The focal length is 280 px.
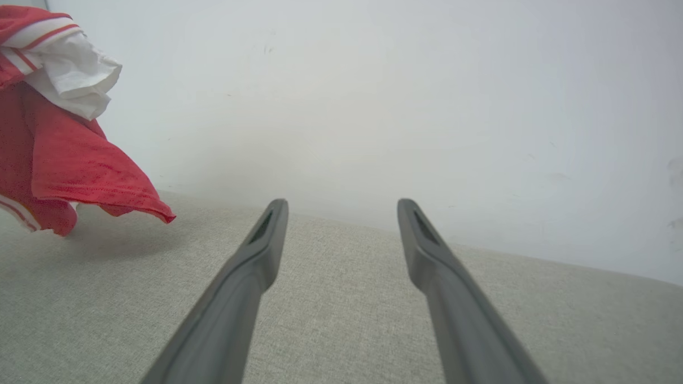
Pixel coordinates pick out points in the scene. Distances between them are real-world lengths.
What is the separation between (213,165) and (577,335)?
0.711 m

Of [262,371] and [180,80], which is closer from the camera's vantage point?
[262,371]

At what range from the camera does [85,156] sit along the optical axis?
254mm

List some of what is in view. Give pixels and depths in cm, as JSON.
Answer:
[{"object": "garment", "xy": [41, 137], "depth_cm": 24.1}, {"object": "pale wall", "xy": [373, 93], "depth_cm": 49.8}]

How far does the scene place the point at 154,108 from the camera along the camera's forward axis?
0.668 metres

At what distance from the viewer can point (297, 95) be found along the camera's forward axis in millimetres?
543

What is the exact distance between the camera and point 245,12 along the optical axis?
516mm

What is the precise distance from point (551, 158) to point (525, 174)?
45mm

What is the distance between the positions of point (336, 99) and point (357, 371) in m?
0.448

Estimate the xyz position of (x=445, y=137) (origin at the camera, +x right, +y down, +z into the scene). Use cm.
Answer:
(18.4, -9.7, 48.8)

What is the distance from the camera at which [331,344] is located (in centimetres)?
21.8

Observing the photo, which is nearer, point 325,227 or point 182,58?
point 325,227

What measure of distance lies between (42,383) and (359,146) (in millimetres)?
496

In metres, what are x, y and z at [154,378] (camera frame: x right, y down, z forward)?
(-0.036, 0.036, 0.051)

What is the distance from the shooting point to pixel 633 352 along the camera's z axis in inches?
8.70

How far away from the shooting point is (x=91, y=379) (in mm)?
182

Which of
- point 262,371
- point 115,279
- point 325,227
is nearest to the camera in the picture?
point 262,371

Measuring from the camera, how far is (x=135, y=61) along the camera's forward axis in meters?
0.634
